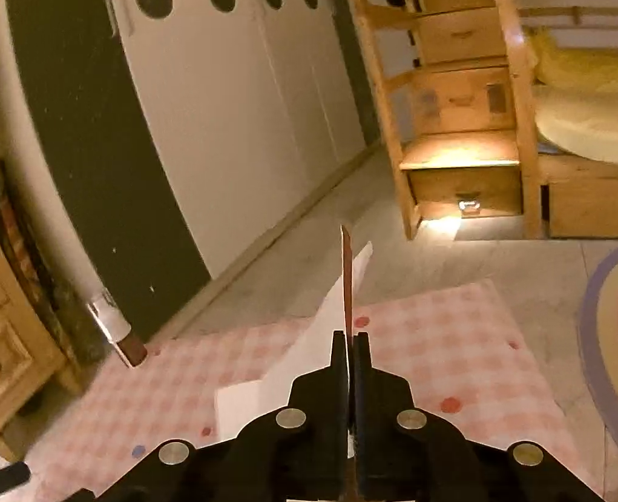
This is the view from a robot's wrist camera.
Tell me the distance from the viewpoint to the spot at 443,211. 135 cm
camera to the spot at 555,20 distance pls 159 cm
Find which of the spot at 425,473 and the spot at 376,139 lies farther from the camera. the spot at 376,139
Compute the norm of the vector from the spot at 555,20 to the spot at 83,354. 300 cm
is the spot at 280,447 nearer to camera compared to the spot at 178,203 yes
